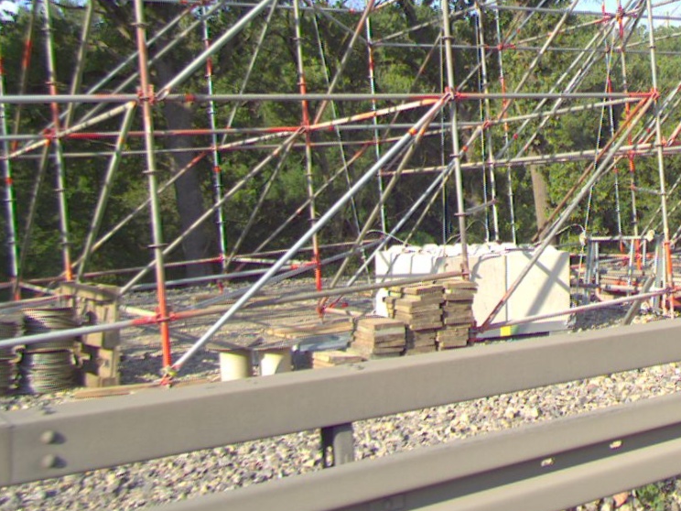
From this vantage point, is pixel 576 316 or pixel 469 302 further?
pixel 576 316

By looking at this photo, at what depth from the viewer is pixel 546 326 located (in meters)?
9.46

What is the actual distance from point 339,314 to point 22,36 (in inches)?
905

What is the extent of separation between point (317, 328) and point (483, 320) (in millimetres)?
2302

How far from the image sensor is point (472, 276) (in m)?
9.15

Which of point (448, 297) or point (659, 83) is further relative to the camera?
point (659, 83)

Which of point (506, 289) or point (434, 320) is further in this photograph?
point (506, 289)

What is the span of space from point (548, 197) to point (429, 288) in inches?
900

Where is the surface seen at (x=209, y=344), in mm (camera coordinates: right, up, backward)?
(-1294, -880, -10099)

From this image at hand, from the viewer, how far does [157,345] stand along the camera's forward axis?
10126 mm

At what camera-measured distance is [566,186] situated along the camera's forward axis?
28.6 m

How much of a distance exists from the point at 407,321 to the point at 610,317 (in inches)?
154

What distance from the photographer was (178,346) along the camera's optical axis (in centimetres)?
1003

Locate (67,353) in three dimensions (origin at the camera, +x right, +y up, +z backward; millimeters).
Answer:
(-2428, -847, -9224)

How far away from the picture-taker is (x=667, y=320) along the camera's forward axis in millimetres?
9095

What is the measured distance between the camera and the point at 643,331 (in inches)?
350

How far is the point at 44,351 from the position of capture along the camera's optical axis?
8001mm

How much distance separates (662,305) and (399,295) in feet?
14.2

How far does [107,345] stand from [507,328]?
395 centimetres

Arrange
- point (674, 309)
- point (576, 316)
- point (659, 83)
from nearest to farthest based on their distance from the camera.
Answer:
1. point (659, 83)
2. point (576, 316)
3. point (674, 309)

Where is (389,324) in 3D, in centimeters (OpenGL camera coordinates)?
(42, -53, -746)

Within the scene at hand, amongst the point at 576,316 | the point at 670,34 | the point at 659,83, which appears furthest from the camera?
the point at 670,34

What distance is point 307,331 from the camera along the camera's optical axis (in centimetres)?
1041
